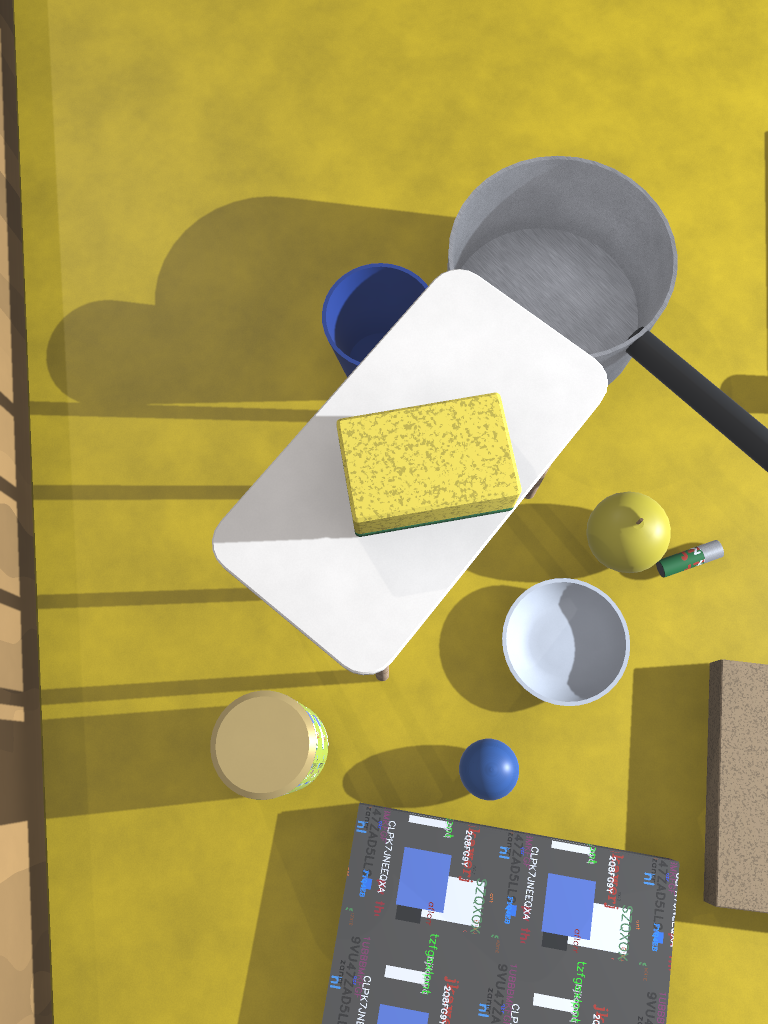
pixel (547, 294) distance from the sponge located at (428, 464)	35 centimetres
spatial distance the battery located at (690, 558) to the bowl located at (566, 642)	12 centimetres
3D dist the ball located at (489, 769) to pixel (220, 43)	68 centimetres
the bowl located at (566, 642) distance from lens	70 centimetres
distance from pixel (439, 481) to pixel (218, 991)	41 centimetres
